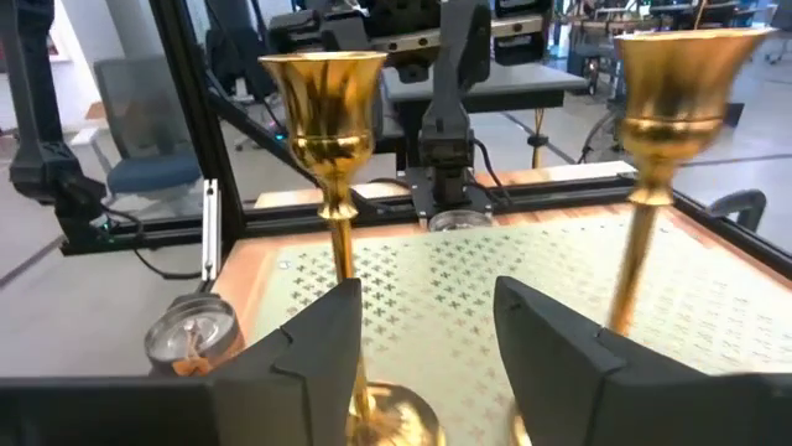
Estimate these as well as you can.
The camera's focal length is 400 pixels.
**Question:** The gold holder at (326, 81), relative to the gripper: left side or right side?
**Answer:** Going by the photo, left.

